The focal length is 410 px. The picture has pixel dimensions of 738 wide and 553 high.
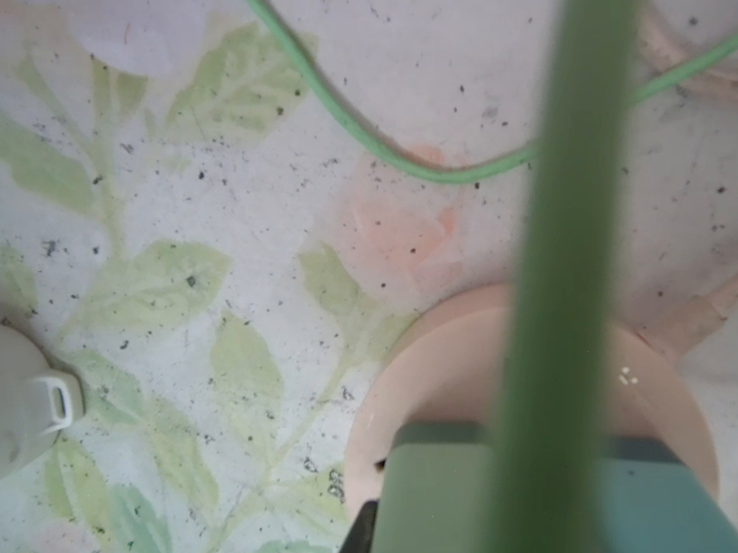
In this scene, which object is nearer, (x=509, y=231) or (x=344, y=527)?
(x=509, y=231)

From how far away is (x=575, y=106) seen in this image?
111mm

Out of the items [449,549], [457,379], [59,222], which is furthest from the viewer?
[59,222]

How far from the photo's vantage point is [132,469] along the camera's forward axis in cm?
17.4

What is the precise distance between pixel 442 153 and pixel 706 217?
8.0 cm

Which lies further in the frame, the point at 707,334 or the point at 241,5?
the point at 241,5

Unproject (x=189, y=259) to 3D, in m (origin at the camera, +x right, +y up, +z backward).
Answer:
(-0.058, 0.005, -0.152)

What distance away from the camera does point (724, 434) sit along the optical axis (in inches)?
4.37

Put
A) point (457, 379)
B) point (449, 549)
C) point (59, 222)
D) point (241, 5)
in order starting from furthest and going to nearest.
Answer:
point (59, 222), point (241, 5), point (457, 379), point (449, 549)

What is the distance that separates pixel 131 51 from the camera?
146 mm

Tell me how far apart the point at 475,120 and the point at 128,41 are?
0.110 meters

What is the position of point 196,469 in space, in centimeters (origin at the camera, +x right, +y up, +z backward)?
(-6.2, -6.8, -16.6)

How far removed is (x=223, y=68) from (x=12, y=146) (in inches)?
3.13

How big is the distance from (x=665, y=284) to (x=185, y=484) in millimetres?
183

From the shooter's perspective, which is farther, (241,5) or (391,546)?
(241,5)

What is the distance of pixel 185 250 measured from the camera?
15.2 centimetres

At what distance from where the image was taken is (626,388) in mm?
92

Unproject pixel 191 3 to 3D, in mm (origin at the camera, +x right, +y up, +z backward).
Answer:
(-51, 77, -138)

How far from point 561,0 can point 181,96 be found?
4.65 inches

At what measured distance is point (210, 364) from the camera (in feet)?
0.515

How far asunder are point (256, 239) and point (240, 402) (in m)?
0.055

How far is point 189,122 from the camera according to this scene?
14.5 cm

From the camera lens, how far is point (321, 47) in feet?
0.423
